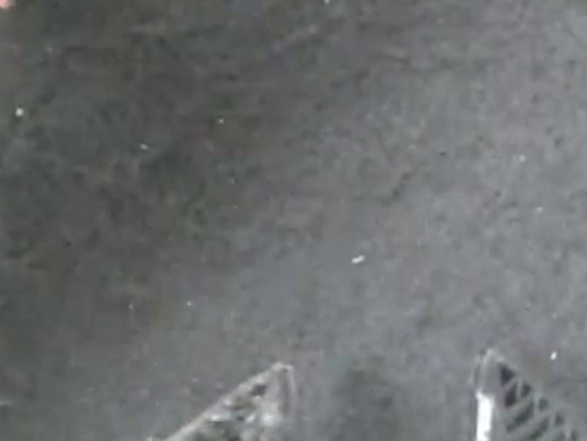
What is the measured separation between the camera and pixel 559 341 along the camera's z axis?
0.131m

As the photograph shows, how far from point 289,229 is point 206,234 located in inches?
0.54

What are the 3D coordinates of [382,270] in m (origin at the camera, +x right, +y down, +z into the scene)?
(0.015, 0.008, 0.133)

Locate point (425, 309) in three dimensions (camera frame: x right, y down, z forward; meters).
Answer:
(0.022, 0.015, 0.133)

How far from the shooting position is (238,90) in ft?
0.447

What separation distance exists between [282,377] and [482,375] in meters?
0.030

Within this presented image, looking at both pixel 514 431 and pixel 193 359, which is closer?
pixel 514 431

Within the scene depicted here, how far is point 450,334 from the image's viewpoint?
0.433 feet

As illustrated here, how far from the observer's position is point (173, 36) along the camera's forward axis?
5.40 inches

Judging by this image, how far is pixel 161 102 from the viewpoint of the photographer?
0.449 ft

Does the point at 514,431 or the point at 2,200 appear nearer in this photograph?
the point at 514,431

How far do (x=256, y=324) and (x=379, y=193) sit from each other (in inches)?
1.17

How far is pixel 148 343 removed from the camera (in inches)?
5.31

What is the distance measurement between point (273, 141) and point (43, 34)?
0.040 metres

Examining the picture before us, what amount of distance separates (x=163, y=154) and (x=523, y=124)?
0.196 feet

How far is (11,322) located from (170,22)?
5.5cm

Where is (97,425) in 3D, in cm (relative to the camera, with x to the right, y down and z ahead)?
(-3.2, 3.4, 13.4)

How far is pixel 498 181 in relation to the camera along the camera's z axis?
13.3 cm

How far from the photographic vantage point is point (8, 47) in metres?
0.138

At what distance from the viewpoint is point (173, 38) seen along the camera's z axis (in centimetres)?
13.7
